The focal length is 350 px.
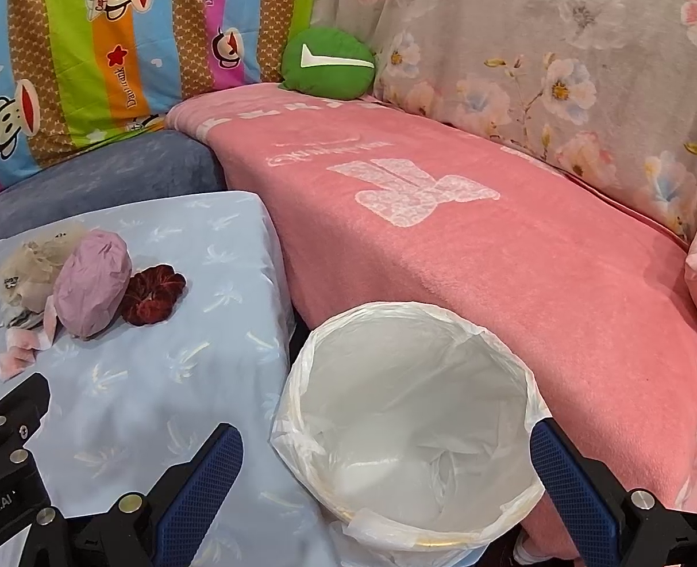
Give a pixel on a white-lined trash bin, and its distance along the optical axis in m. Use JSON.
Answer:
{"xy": [409, 432], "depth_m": 0.470}

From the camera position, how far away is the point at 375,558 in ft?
0.741

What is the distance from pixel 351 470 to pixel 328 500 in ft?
0.816

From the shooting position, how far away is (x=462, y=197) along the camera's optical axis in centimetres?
56.3

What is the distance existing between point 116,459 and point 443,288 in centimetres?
37.0

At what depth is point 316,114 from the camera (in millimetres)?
910

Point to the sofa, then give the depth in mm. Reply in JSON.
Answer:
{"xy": [473, 242], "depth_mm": 455}

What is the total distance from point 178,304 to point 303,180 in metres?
0.284

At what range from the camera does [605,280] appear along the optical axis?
0.423 meters

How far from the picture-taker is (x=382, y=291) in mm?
452

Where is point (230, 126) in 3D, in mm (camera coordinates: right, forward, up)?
(-297, 787, 390)

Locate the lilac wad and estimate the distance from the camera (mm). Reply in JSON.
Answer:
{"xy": [92, 282], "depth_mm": 291}

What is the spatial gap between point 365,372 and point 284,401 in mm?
159

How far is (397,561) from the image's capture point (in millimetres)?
213

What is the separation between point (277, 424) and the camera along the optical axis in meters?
0.258

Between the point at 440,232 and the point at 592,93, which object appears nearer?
the point at 440,232

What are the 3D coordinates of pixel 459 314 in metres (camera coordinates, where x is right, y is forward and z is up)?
(0.120, 0.373, -0.032)

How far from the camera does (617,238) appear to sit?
539 mm

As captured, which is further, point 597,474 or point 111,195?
point 111,195
